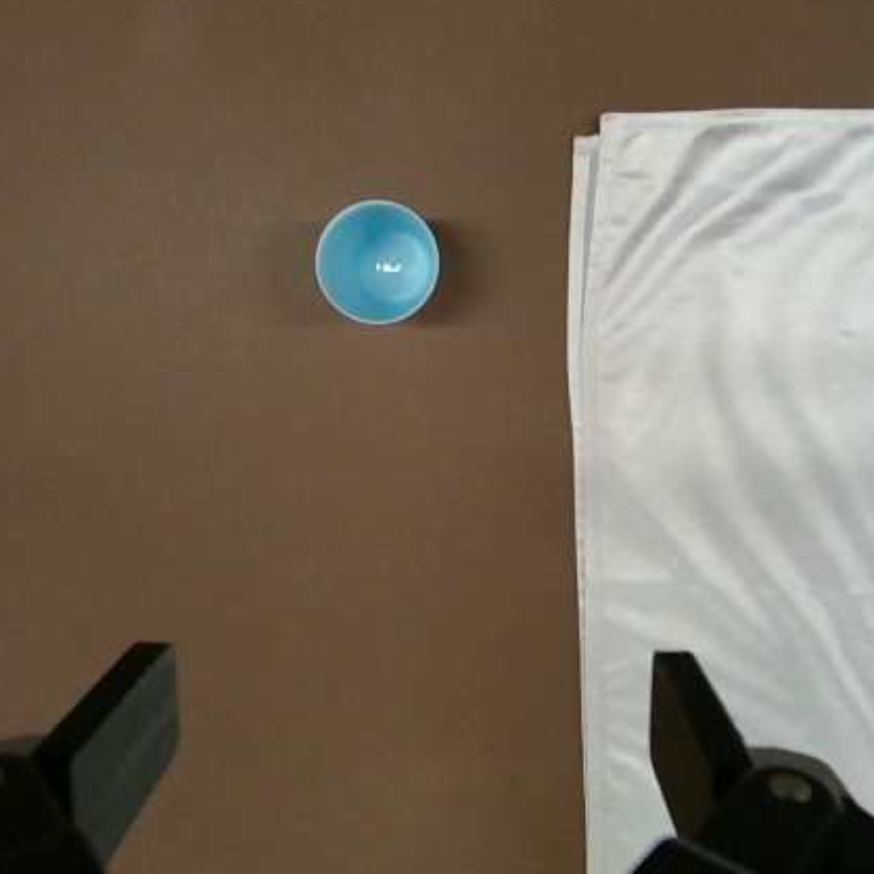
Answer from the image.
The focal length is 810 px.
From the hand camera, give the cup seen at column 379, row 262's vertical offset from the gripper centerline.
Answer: up 11.0 centimetres
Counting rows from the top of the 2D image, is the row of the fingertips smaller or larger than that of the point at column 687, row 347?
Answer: larger
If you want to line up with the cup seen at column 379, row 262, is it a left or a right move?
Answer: left
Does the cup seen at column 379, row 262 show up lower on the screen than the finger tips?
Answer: no
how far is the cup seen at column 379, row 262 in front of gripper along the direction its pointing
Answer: 42.9 centimetres
